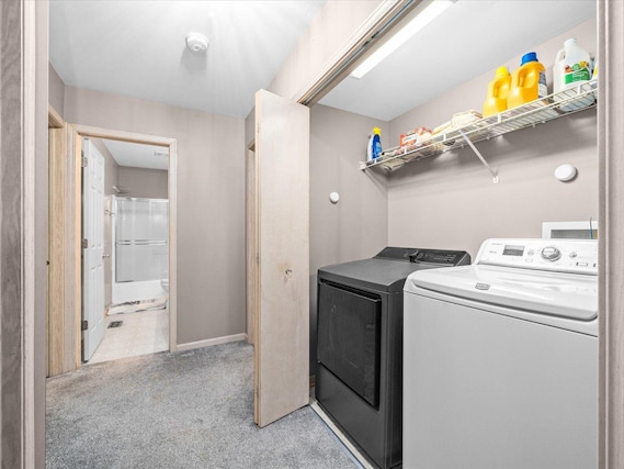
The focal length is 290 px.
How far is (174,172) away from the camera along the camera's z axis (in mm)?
2667

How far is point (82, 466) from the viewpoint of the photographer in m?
1.40

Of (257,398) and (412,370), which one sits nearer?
(412,370)

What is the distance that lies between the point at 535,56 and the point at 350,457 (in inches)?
86.4

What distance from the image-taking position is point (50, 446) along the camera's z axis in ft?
4.98

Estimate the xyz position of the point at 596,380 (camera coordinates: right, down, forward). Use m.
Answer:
(0.71, 0.36, 0.71)

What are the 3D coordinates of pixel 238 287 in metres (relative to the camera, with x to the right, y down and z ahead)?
(-0.77, 0.55, 3.02)

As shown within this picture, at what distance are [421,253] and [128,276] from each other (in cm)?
482

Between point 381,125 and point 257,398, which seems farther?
point 381,125

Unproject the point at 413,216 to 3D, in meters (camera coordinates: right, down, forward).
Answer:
(0.81, -0.14, 2.28)

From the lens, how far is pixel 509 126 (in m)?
1.59

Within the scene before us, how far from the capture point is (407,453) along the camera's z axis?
1.26 m

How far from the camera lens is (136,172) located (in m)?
4.90

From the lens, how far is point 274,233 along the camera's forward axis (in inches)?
66.7

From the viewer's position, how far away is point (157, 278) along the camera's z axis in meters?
5.14

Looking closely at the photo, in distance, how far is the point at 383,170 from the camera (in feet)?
8.18

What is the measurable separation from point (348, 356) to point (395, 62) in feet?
5.78

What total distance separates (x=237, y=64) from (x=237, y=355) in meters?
2.40

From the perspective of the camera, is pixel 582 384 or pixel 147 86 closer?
pixel 582 384

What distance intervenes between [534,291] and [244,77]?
2265 mm

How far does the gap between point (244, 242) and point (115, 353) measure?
5.06 feet

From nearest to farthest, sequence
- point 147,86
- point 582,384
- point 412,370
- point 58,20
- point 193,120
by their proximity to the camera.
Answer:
point 582,384 → point 412,370 → point 58,20 → point 147,86 → point 193,120

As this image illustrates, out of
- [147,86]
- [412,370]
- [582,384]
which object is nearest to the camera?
[582,384]
